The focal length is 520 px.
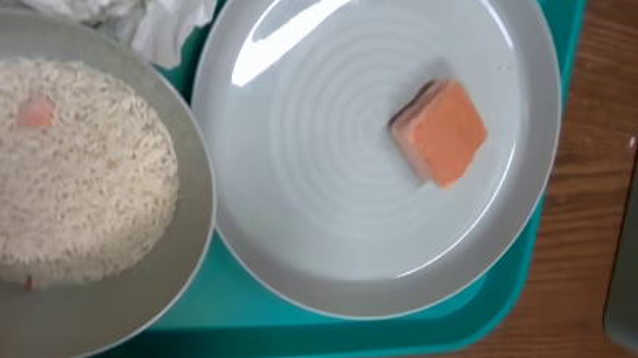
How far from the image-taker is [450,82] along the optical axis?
241 mm

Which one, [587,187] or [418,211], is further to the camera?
[587,187]

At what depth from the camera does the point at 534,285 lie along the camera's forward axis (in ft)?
1.030

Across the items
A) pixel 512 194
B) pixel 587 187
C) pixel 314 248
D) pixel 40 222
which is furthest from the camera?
pixel 587 187

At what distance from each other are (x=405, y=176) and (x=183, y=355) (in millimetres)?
137

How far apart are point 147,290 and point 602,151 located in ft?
0.882

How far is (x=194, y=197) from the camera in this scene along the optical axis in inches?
8.34

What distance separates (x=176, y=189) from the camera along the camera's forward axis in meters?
0.225

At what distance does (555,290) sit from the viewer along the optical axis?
1.048 feet

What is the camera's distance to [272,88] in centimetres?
23.5

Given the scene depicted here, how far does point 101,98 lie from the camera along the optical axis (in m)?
0.212

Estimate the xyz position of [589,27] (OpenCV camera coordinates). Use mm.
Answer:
(153, -86, 288)

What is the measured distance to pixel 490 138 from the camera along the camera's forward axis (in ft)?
0.896

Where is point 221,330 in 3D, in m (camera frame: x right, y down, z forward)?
(-0.047, 0.074, 0.253)

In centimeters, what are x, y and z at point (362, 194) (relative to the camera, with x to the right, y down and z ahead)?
(2.2, 0.8, 25.8)

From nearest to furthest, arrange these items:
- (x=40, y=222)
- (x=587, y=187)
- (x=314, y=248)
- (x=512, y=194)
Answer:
1. (x=40, y=222)
2. (x=314, y=248)
3. (x=512, y=194)
4. (x=587, y=187)

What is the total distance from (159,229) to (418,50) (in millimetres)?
145

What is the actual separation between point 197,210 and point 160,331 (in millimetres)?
75

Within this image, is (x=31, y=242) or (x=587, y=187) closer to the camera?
(x=31, y=242)

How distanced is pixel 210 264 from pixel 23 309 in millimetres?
76

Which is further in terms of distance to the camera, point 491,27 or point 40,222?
point 491,27

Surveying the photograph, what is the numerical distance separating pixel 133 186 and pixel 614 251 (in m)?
0.298

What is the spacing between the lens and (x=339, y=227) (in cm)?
25.8
